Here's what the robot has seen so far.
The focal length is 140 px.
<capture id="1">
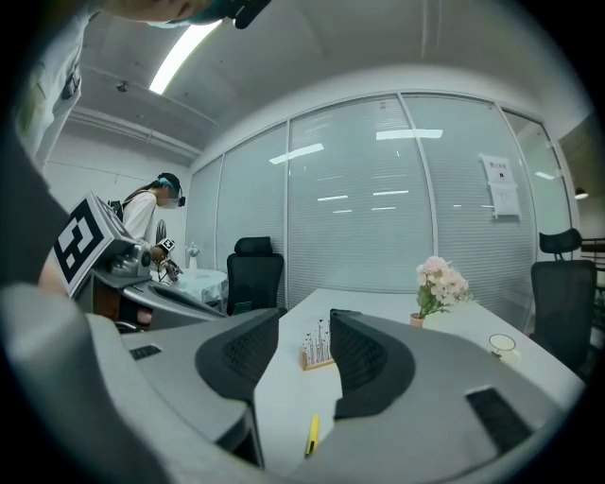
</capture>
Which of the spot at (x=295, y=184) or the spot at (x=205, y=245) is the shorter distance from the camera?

the spot at (x=295, y=184)

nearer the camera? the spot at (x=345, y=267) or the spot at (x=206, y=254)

the spot at (x=345, y=267)

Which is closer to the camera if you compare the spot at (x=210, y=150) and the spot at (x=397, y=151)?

the spot at (x=397, y=151)

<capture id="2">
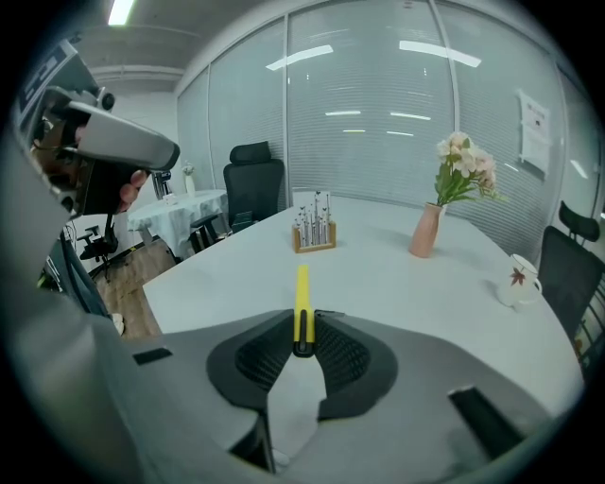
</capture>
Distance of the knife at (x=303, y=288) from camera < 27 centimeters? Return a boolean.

true

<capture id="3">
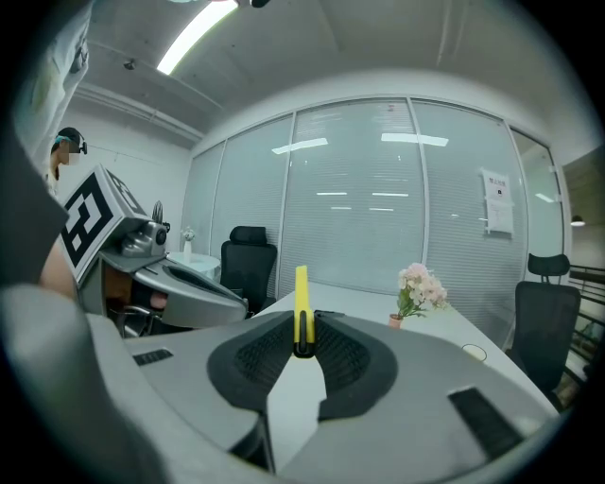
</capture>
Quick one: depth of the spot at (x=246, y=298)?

115 centimeters

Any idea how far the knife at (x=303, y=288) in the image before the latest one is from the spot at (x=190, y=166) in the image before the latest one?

154 centimeters

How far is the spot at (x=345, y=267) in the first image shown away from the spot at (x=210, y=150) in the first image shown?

285 centimeters

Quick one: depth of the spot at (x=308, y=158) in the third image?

116 centimeters

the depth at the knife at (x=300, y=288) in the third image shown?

14 centimeters

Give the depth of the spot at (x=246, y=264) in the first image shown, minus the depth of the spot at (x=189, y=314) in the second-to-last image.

104 centimeters

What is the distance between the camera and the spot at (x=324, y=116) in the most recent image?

110 centimeters

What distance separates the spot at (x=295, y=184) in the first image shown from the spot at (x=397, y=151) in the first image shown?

87 centimeters

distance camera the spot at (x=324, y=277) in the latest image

109 centimeters

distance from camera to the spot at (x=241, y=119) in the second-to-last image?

104 centimeters

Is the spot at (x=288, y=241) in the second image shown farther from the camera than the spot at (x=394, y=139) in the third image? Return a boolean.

false

